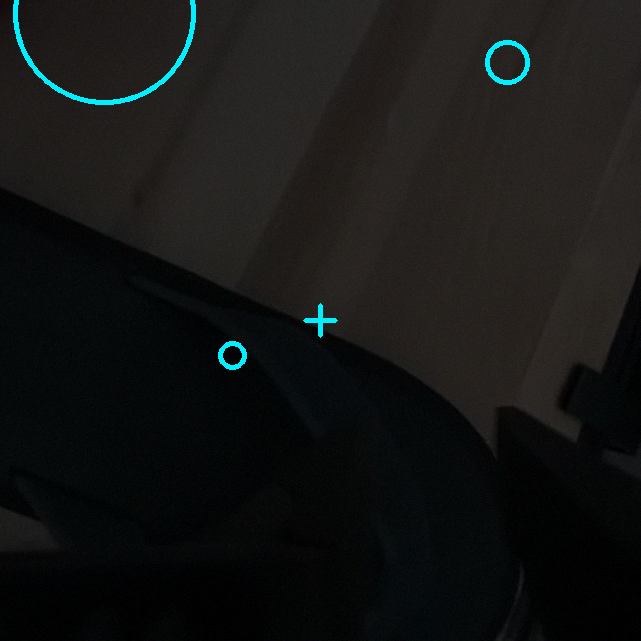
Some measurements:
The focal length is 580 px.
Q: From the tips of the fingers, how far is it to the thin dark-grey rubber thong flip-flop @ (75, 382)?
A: Approximately 0.137m.
